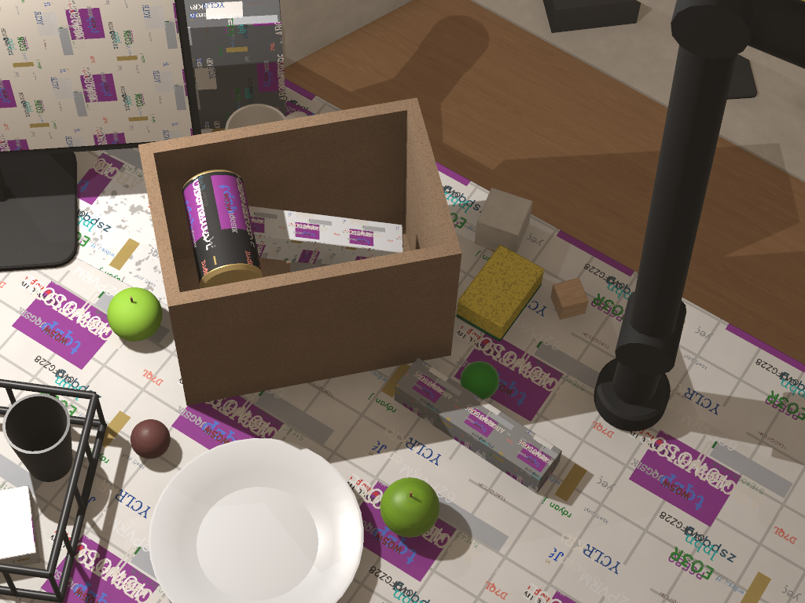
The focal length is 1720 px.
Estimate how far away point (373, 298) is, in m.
1.786
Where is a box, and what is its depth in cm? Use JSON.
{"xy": [321, 237], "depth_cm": 187.6}
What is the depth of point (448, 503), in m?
1.848
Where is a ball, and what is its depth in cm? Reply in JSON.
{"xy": [480, 379], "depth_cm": 187.8}
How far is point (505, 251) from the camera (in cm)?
196.6
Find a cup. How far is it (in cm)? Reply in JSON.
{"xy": [39, 433], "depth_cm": 184.9}
